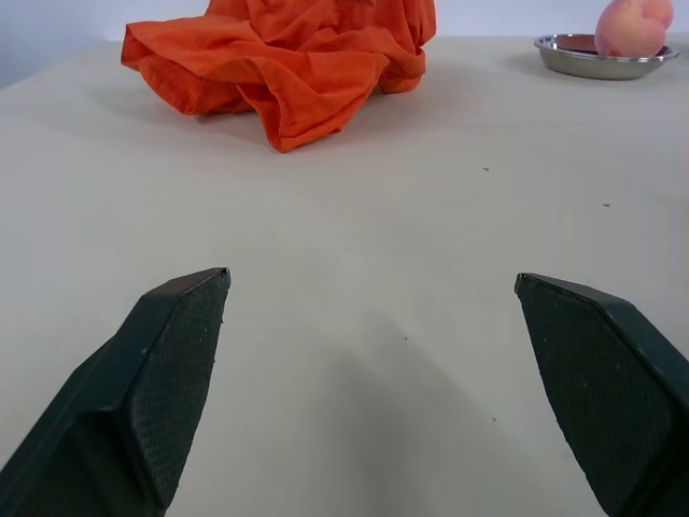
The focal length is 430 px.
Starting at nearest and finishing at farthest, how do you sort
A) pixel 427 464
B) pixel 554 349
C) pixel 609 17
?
pixel 554 349 < pixel 427 464 < pixel 609 17

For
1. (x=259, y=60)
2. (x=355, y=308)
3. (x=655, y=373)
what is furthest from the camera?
(x=259, y=60)

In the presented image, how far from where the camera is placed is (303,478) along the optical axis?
119mm

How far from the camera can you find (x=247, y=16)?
38.6cm

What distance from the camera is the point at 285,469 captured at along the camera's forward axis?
12.0 cm

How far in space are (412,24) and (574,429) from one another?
14.45 inches

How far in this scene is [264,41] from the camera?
349 mm

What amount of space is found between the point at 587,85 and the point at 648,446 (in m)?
0.488

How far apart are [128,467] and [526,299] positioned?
0.279 feet

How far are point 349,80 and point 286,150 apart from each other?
7.0 centimetres

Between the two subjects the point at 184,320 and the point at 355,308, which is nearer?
the point at 184,320

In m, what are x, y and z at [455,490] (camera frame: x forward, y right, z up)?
(0.115, 0.030, -0.063)

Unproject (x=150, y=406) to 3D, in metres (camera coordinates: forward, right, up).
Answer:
(0.062, -0.029, -0.022)

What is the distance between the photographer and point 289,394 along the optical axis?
14.1 centimetres

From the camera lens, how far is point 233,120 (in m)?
0.354

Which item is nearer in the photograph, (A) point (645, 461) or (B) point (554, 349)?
(A) point (645, 461)

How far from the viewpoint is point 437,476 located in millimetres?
119

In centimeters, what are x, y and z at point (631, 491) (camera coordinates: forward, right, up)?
(6.3, 4.3, -3.5)

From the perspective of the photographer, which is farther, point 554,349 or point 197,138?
point 197,138

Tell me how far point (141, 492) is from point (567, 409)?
0.074 metres

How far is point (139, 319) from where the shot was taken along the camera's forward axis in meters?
0.070

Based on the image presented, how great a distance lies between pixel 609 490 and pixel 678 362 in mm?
23

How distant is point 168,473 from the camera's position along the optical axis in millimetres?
68
